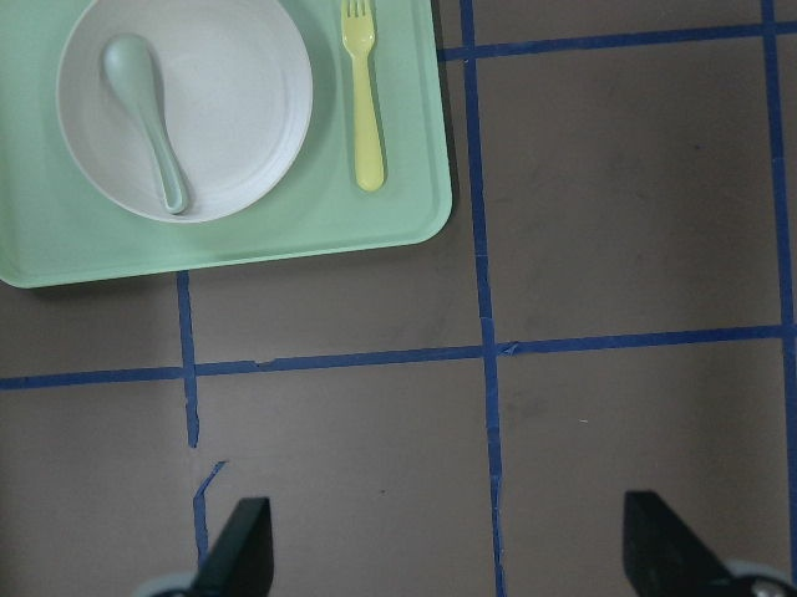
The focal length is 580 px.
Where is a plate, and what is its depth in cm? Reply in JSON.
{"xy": [231, 56], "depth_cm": 46.1}
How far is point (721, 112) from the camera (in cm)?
45.6
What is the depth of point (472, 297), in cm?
46.7
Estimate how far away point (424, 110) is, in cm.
45.9
